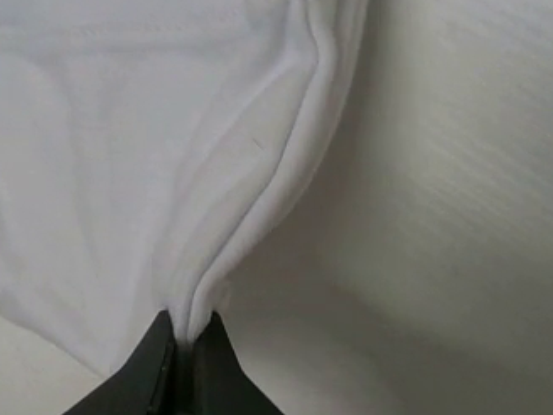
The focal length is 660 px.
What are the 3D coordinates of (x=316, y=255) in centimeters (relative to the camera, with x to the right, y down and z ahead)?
(1.0, 1.3, 17.9)

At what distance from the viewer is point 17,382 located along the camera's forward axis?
0.911 feet

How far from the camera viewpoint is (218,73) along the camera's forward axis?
7.08 inches

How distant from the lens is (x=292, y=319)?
0.188m

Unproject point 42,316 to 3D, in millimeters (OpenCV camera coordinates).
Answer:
(-91, 42, 248)

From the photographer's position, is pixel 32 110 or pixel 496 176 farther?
pixel 32 110

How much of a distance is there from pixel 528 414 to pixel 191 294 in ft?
0.277

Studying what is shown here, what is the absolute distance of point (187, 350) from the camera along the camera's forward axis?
0.121 metres

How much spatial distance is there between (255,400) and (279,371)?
0.105 meters

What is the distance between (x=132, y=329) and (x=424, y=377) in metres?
0.102

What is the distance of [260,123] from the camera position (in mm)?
169

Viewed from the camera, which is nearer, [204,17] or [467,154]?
[467,154]

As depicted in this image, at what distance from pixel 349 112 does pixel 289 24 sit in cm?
2.5

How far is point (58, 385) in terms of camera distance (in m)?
0.261

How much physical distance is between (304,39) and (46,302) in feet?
0.491

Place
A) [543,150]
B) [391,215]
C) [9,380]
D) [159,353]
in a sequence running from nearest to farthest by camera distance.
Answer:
1. [159,353]
2. [543,150]
3. [391,215]
4. [9,380]

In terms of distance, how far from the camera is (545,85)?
0.140 m

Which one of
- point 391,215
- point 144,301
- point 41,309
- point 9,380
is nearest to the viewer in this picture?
point 391,215

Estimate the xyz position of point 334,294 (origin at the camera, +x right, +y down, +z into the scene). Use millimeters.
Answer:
(15, 24, 179)

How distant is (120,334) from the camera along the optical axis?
0.744ft

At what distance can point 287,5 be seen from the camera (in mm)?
161

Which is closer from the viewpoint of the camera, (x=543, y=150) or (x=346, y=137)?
(x=543, y=150)
